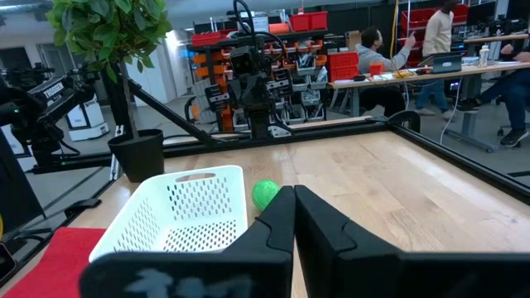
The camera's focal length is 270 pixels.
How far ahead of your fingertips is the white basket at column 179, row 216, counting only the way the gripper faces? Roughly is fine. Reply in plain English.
Approximately 239mm.
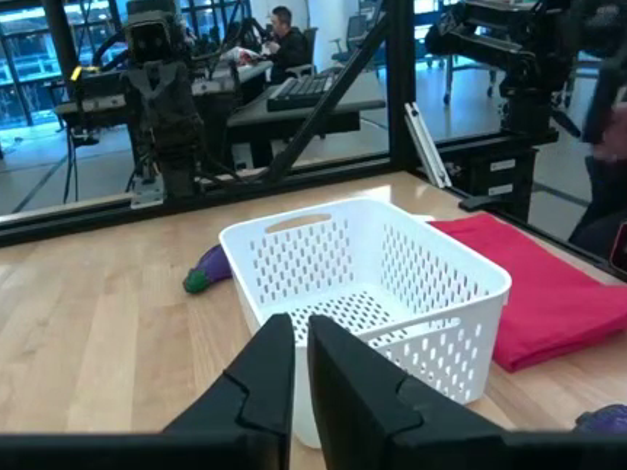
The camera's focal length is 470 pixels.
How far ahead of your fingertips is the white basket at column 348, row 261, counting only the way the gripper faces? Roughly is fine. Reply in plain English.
Approximately 319mm.
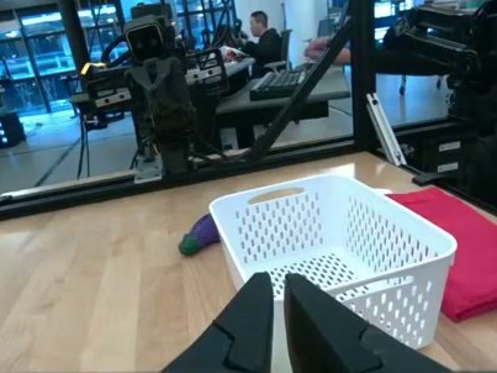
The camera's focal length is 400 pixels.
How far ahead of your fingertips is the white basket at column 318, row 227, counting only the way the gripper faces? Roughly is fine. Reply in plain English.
Approximately 319mm.
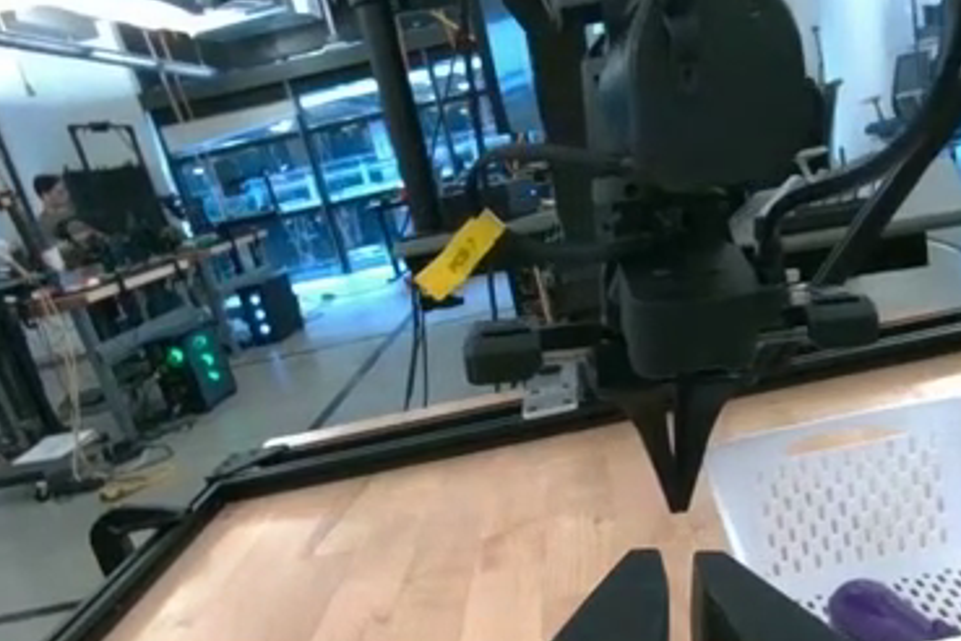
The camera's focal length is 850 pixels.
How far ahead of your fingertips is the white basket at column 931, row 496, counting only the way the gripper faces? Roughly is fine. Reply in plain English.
Approximately 297mm.
